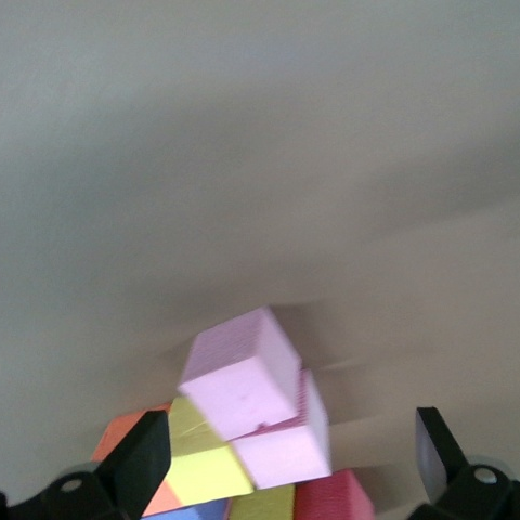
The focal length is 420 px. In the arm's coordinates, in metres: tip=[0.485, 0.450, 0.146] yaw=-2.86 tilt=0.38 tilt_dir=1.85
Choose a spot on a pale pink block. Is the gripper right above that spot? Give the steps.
Pale pink block: at (282, 454)
Spot straight below the gripper: (303, 246)
Gap right in the image ≈ -0.019 m
Gap up in the image ≈ -0.143 m
Image right, in the arm's axes = (cos(yaw), sin(yaw)) = (cos(-2.86), sin(-2.86)) = (-0.961, -0.278)
Image up, in the arm's axes = (-sin(yaw), cos(yaw)) = (0.278, -0.961)
Move = gap right · image right + gap up · image up = -0.019 · (-0.961, -0.278) + (-0.143) · (0.278, -0.961) = (-0.021, 0.143) m
Target = tip + move = (0.485, 0.450) + (-0.021, 0.143) = (0.464, 0.593) m
Distance to move = √((-0.021)² + 0.143²) = 0.145 m
Lined up (within 0.02 m)? 0.145 ≥ 0.02, so no
